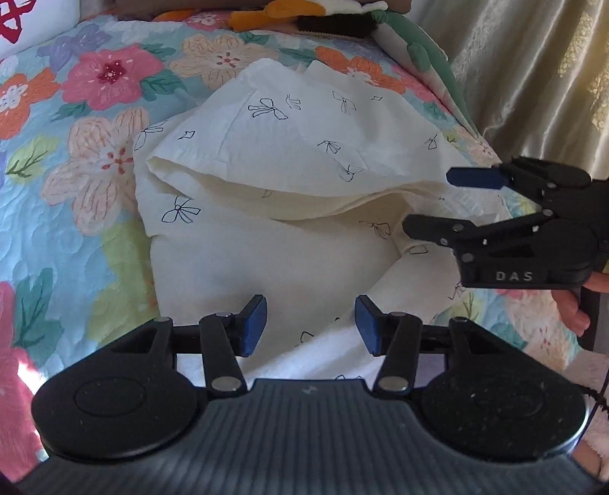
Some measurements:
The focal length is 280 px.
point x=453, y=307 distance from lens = 0.223 m.
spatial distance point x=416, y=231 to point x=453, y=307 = 0.100 m.
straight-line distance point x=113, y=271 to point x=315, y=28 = 0.561 m.
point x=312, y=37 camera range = 0.450 m.
